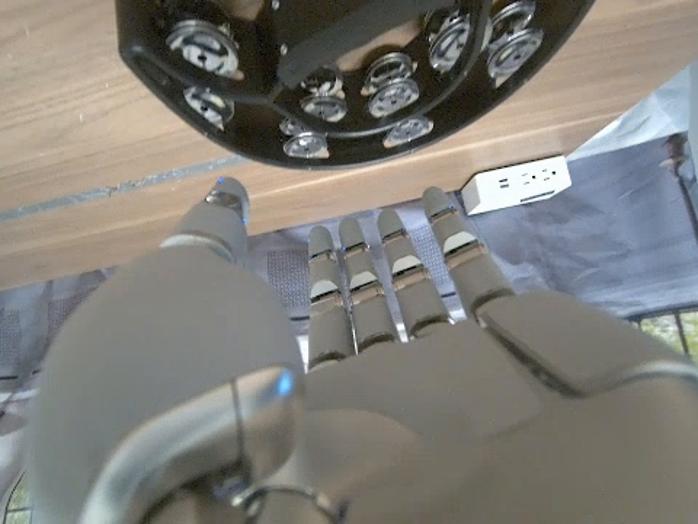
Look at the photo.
The tambourine at (343, 73) is how far from the camera (inches)? Use a full sentence. Measured from the camera, the tambourine at (343, 73) is 9.1in away.
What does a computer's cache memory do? It keeps frequently used data close to the processor so it can be reached more quickly.
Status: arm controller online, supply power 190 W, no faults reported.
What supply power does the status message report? The status message reports a supply power of 190 W.
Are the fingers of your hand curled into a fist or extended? Extended
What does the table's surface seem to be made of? It seems to be made of wood or a wood-look laminate.
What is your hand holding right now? Nothing
